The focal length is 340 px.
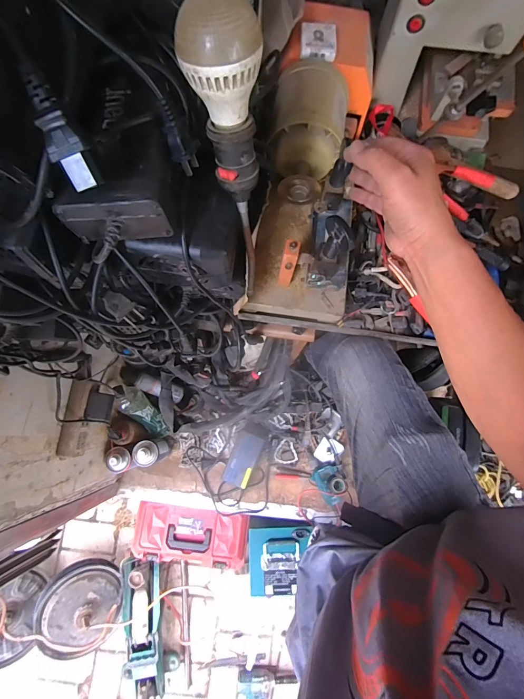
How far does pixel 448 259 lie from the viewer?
0.30 m

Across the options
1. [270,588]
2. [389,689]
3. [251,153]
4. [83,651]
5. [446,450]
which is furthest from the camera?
[83,651]

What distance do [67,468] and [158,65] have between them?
706 millimetres

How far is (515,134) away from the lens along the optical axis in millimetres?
1191

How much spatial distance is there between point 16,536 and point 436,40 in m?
1.01

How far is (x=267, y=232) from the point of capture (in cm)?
51.3

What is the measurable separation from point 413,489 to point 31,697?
1515mm

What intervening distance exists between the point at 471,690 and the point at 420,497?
26.3 centimetres

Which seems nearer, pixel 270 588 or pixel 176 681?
pixel 270 588

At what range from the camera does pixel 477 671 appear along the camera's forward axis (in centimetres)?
21.0

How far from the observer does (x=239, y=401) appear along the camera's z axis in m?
0.90

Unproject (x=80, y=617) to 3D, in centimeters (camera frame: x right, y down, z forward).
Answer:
(-56.8, 83.6, 105.4)

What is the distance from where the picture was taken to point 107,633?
3.699ft

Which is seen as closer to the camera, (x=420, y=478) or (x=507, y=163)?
(x=420, y=478)

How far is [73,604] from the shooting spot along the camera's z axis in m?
1.06

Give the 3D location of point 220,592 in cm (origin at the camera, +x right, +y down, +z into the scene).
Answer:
(-14.9, 86.3, 119.6)

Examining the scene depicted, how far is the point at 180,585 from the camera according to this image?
119.4cm

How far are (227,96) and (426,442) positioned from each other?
1.488 feet

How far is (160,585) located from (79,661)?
35.2 cm

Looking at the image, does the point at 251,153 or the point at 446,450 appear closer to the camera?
the point at 251,153

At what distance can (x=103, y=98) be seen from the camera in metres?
0.28

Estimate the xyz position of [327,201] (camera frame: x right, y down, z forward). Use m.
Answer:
(0.088, -0.200, 0.454)

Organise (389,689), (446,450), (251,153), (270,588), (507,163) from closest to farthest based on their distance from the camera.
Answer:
(389,689), (251,153), (446,450), (270,588), (507,163)
